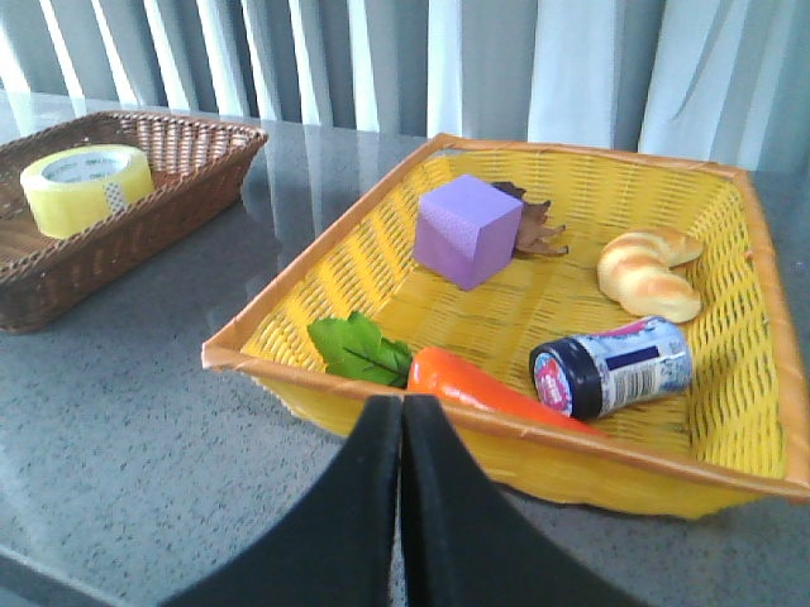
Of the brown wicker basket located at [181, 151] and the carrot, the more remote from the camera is the brown wicker basket.
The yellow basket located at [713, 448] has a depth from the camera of 32.8 centimeters.
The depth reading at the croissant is 44.7 centimeters.
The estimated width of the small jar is 4.2 centimeters.
